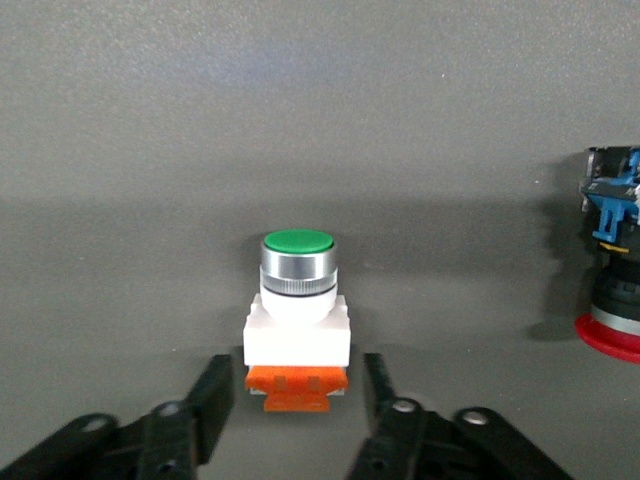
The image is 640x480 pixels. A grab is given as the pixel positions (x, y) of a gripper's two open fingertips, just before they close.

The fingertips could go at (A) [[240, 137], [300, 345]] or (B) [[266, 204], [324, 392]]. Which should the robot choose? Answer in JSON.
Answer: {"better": "B", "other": "finger_hits_object"}

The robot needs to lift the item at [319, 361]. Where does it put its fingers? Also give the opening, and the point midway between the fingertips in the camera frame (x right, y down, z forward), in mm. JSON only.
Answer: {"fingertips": [[224, 307], [374, 308]], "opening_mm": 59, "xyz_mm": [-9, 25, 152]}

